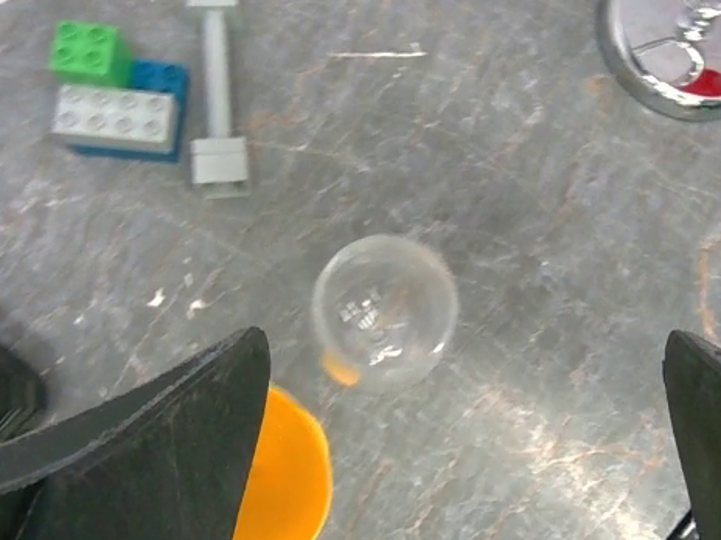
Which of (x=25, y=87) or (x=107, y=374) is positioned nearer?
(x=107, y=374)

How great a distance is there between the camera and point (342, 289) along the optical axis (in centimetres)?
29.0

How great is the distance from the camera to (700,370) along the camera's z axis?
0.116 meters

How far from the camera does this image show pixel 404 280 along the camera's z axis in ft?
0.945

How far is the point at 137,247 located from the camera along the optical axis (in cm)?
46.3

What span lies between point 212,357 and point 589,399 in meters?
0.376

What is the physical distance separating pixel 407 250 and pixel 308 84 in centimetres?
24.9

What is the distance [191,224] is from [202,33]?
140mm

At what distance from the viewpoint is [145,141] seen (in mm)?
443

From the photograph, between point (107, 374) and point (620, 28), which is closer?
point (107, 374)

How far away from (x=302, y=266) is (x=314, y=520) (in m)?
0.215

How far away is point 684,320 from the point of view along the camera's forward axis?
0.463 m

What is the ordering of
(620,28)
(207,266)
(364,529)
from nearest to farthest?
(364,529)
(207,266)
(620,28)

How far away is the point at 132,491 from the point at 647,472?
42.6 centimetres

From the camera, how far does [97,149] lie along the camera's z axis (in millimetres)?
464

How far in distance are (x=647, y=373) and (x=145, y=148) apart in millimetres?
369

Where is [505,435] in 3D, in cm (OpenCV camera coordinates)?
(9.8, 11.1, 44.2)

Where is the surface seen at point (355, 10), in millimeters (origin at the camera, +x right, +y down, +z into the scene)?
(-2, -194, 507)

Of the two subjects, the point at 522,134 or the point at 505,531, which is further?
the point at 522,134

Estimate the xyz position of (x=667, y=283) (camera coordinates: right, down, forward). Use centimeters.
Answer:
(22.7, 1.0, 46.8)

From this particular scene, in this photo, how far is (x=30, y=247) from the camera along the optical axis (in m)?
0.461

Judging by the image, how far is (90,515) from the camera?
0.086m

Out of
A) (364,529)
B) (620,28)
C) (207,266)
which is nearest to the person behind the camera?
(364,529)
